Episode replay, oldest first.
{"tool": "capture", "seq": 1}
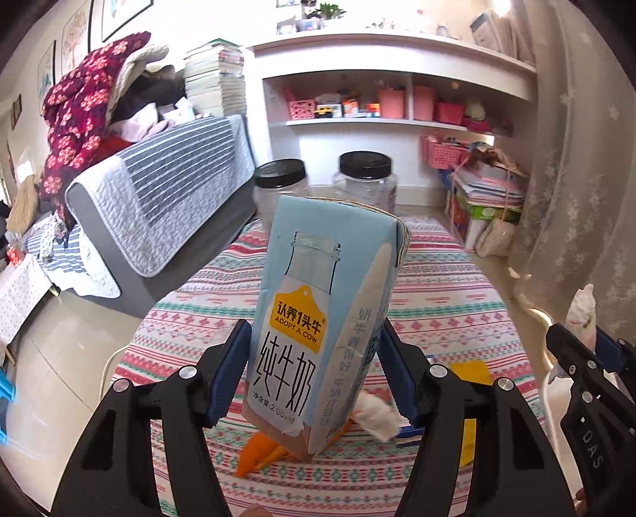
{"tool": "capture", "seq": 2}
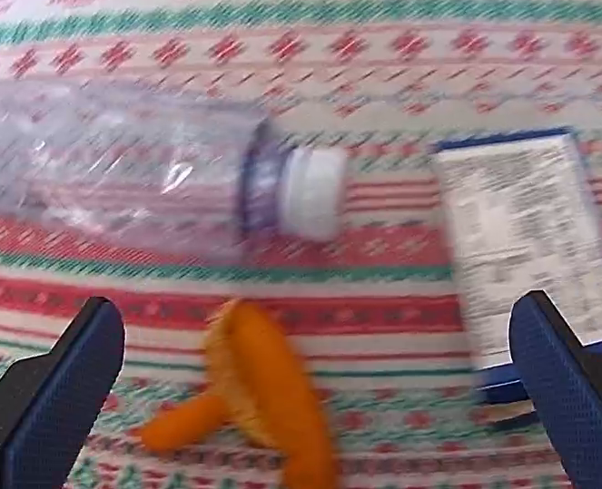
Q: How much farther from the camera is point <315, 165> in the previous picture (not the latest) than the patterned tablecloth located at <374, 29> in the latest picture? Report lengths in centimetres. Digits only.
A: 87.6
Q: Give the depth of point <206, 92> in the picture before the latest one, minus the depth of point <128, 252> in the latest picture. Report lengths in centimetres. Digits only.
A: 47.6
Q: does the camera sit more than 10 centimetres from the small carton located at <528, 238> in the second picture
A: Yep.
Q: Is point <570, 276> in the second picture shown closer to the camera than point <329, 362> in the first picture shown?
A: Nope.
